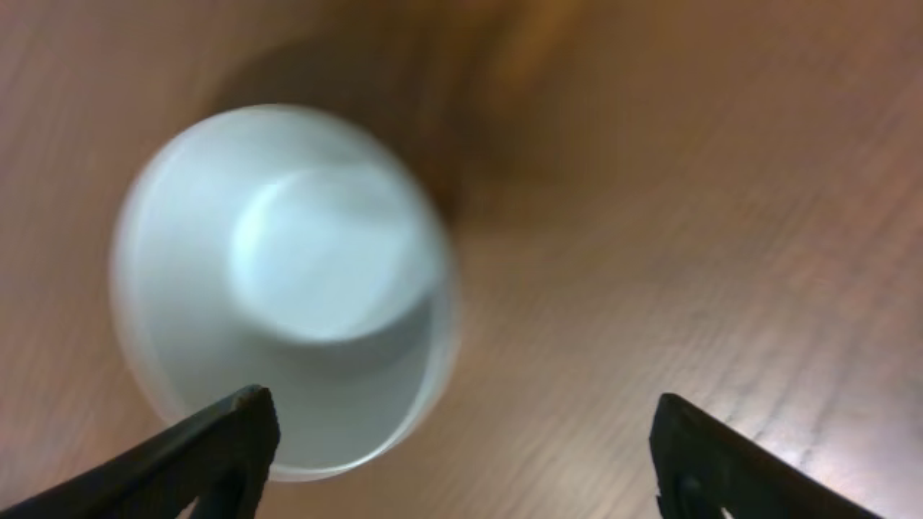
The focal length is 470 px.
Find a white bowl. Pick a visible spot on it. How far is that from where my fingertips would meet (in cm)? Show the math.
Where the fingertips would meet: pixel (456, 429), depth ≈ 9.5 cm
White bowl: pixel (283, 271), depth ≈ 19.5 cm
Ahead = object depth − fingertip depth = 19.5 − 9.5 = 10.0 cm
Right of the fingertips ≈ -7.2 cm
Down from the fingertips ≈ -2.9 cm
Straight-line distance = √(ahead² + right² + down²) = √(10.0² + (-7.2)² + (-2.9)²) = 12.7 cm
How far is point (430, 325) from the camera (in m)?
0.182
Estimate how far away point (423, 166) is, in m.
0.179
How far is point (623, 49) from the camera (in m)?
0.156
